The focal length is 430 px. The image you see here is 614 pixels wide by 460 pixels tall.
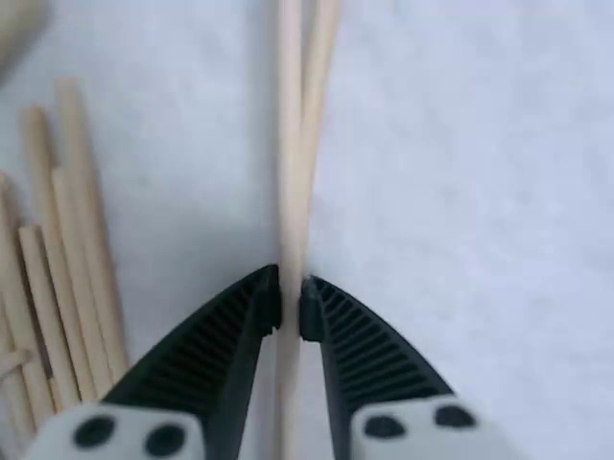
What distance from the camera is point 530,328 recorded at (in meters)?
0.133

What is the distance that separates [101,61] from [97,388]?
0.108m

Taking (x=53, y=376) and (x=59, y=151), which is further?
(x=53, y=376)

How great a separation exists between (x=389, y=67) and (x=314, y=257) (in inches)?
2.23

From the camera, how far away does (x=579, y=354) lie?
0.135m

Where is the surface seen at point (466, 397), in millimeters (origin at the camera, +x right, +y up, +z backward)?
(55, -58, -145)

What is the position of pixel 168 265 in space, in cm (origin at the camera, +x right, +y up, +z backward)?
(-4.2, -1.3, -13.7)

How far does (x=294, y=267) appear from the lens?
128 mm

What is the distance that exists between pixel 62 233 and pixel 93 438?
3.05 inches

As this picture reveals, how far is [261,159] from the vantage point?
12.1 cm

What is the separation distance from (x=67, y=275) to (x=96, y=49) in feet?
0.226

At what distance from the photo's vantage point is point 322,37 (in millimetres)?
106

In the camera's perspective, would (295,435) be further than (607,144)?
Yes

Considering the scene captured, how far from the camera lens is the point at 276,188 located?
4.84 inches

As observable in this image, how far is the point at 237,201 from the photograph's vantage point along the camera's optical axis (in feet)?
0.415

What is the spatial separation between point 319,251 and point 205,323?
41 mm

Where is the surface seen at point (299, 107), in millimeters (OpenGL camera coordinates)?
(0, 29, -111)

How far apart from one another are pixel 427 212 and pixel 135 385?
0.085 m

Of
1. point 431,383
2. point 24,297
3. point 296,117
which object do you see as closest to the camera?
point 431,383

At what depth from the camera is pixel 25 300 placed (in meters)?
0.139

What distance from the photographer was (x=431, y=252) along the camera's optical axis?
0.418ft

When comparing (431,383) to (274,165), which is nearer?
(431,383)

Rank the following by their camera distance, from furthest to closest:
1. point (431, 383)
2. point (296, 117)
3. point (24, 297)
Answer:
point (24, 297)
point (296, 117)
point (431, 383)
